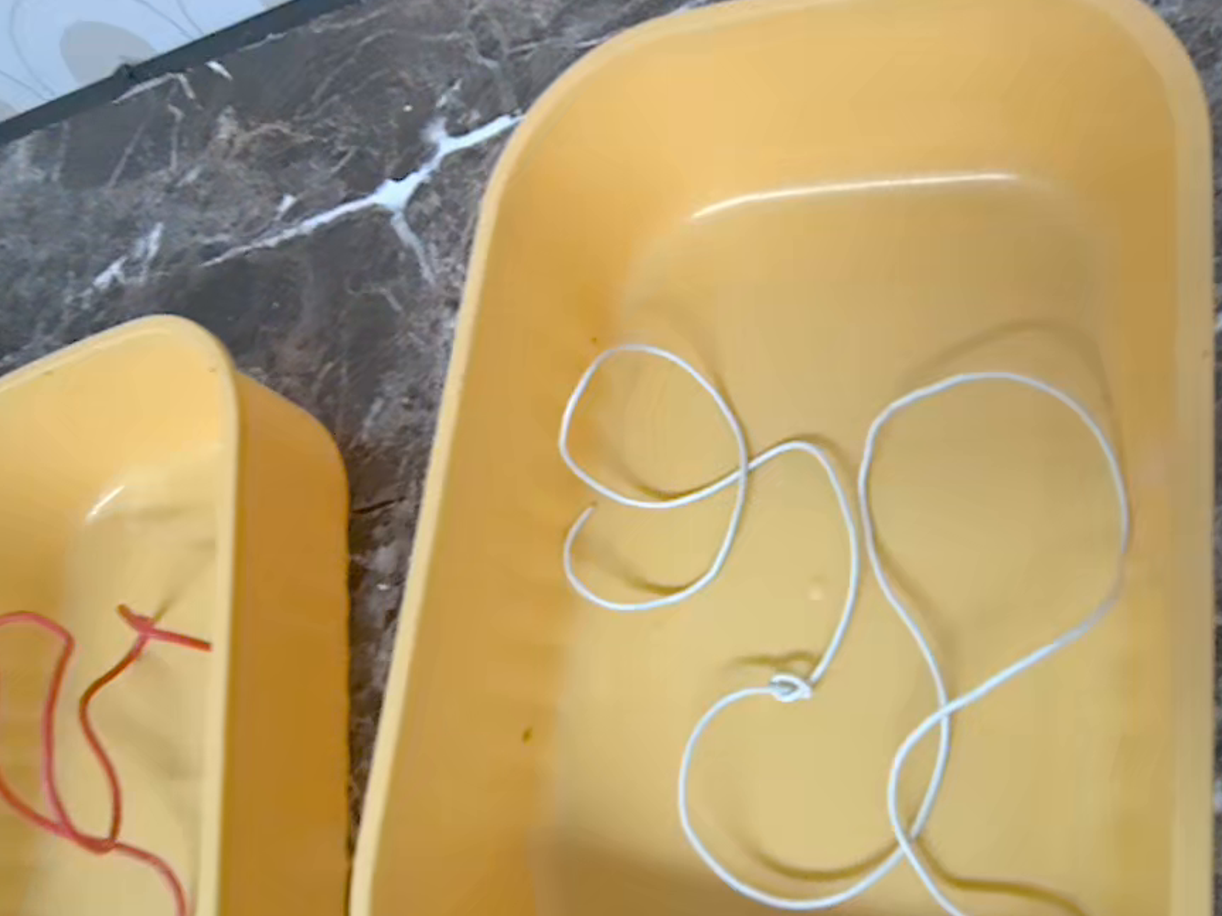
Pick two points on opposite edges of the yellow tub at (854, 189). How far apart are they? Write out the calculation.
Actual span ~ 16.2 cm
Opposite edges: (399, 625), (1209, 627)
Span in pixels = sqrt((1209 - 399)**2 + (627 - 625)**2) = 810 px
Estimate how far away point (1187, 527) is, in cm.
15.7
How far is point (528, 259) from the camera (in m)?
0.255
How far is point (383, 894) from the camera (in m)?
0.209
